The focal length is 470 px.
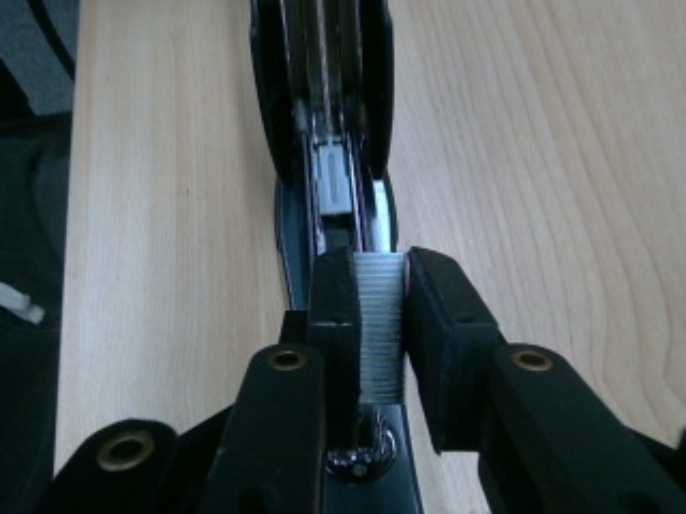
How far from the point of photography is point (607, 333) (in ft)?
0.647

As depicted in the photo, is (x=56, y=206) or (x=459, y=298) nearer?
(x=459, y=298)

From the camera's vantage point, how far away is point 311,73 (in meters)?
0.168

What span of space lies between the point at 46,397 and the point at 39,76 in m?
1.026

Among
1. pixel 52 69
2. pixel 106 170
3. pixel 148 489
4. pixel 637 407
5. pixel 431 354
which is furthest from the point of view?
pixel 52 69

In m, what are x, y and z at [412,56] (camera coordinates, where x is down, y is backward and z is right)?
(-0.106, -0.246, 0.037)

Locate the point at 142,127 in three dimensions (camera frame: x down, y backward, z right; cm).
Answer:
(-6.6, -23.4, -10.1)

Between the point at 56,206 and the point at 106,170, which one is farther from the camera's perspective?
the point at 56,206

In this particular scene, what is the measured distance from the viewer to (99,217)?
0.717 feet

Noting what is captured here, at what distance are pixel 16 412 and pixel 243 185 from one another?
0.191m

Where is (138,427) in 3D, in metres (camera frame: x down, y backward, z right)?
(0.022, -0.060, -0.027)

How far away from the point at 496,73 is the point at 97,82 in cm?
20.9

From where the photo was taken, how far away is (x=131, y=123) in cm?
23.5

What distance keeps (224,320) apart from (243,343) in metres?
0.014

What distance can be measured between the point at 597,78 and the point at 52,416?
354 mm

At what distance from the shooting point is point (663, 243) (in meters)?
0.210

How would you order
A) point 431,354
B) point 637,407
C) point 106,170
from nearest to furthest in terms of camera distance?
point 431,354 < point 637,407 < point 106,170

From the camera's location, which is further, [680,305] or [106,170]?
[106,170]

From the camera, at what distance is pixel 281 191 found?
202 mm

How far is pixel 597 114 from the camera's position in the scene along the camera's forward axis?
232mm

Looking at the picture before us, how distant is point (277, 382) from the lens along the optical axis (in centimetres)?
6.5

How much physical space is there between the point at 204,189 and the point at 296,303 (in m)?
0.079

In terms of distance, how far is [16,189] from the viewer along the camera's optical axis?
0.307 m
